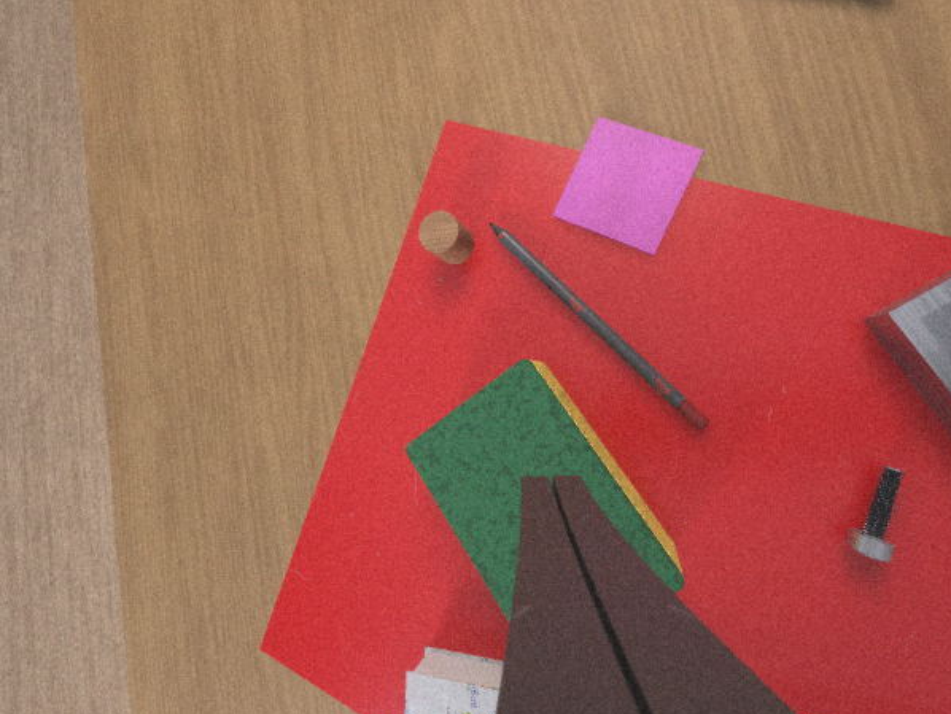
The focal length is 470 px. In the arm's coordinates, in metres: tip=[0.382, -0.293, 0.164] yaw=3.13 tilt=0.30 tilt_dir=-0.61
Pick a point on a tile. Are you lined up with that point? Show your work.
Tile: at (627, 185)
Where the gripper would land: (581, 452)
Gap right in the image ≈ 0.021 m
Gap up in the image ≈ 0.123 m
Image right, in the arm's axes = (cos(yaw), sin(yaw)) = (cos(3.13), sin(3.13)) = (-1.000, 0.012)
Image up, in the arm's axes = (-sin(yaw), cos(yaw)) = (-0.012, -1.000)
Move = gap right × image right + gap up × image up = 0.021 × (-1.000, 0.012) + 0.123 × (-0.012, -1.000) = (-0.022, -0.123) m
Goal = tip + move = (0.382, -0.293) + (-0.022, -0.123) = (0.360, -0.416) m
Distance to move = √((-0.022)² + (-0.123)²) = 0.125 m
Lined up (within 0.02 m)? 0.125 ≥ 0.02, so no
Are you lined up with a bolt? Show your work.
Bolt: at (878, 520)
Where the gripper would land: (581, 452)
Gap right in the image ≈ 0.113 m
Gap up in the image ≈ -0.028 m
Image right, in the arm's axes = (cos(yaw), sin(yaw)) = (cos(3.13), sin(3.13)) = (-1.000, 0.012)
Image up, in the arm's axes = (-sin(yaw), cos(yaw)) = (-0.012, -1.000)
Move = gap right × image right + gap up × image up = 0.113 × (-1.000, 0.012) + (-0.028) × (-0.012, -1.000) = (-0.113, 0.029) m
Goal = tip + move = (0.382, -0.293) + (-0.113, 0.029) = (0.269, -0.264) m
Distance to move = √((-0.113)² + 0.029²) = 0.117 m
Lined up (within 0.02 m)? 0.117 ≥ 0.02, so no
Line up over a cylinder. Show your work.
Cylinder: at (446, 237)
Where the gripper would land: (581, 452)
Gap right in the image ≈ -0.065 m
Gap up in the image ≈ 0.098 m
Image right, in the arm's axes = (cos(yaw), sin(yaw)) = (cos(3.13), sin(3.13)) = (-1.000, 0.012)
Image up, in the arm's axes = (-sin(yaw), cos(yaw)) = (-0.012, -1.000)
Move = gap right × image right + gap up × image up = -0.065 × (-1.000, 0.012) + 0.098 × (-0.012, -1.000) = (0.064, -0.099) m
Goal = tip + move = (0.382, -0.293) + (0.064, -0.099) = (0.446, -0.392) m
Distance to move = √(0.064² + (-0.099)²) = 0.118 m
Lined up before moving (within 0.02 m)? 0.118 ≥ 0.02, so no
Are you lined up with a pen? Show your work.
Pen: at (603, 329)
Where the gripper would land: (581, 452)
Gap right in the image ≈ 0.007 m
Gap up in the image ≈ 0.052 m
Image right, in the arm's axes = (cos(yaw), sin(yaw)) = (cos(3.13), sin(3.13)) = (-1.000, 0.012)
Image up, in the arm's axes = (-sin(yaw), cos(yaw)) = (-0.012, -1.000)
Move = gap right × image right + gap up × image up = 0.007 × (-1.000, 0.012) + 0.052 × (-0.012, -1.000) = (-0.008, -0.052) m
Goal = tip + move = (0.382, -0.293) + (-0.008, -0.052) = (0.374, -0.345) m
Distance to move = √((-0.008)² + (-0.052)²) = 0.053 m
Lined up (within 0.02 m)? 0.053 ≥ 0.02, so no
